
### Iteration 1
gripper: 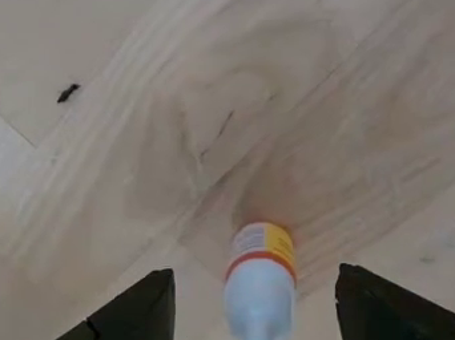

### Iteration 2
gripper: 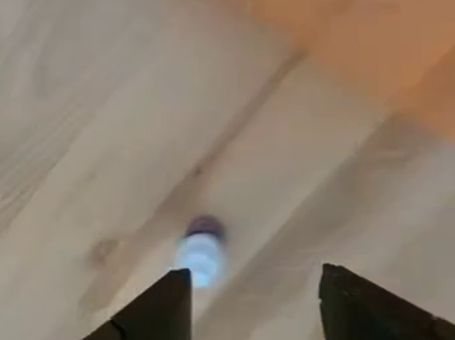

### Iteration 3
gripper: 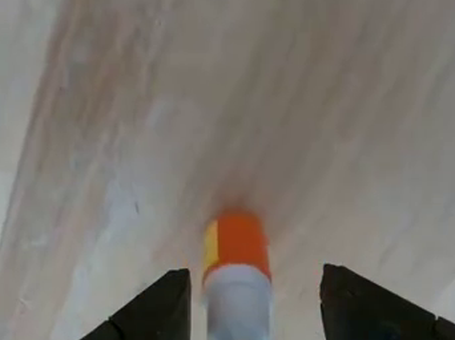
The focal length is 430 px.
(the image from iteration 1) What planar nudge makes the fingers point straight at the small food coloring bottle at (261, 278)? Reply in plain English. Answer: Centering the claw on the small food coloring bottle at (261, 278) means moving it 0.2 cm to the right and 0.0 cm down.
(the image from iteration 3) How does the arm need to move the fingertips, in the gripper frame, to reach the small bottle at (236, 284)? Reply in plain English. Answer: The displacement from the fingertips to the small bottle at (236, 284) in the end-effector frame is 0.4 cm to the left, 0.1 cm down and 0.2 cm back.
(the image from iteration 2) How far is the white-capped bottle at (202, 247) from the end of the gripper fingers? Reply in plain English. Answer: The white-capped bottle at (202, 247) is located 8.1 cm from the end effector's fingertips.
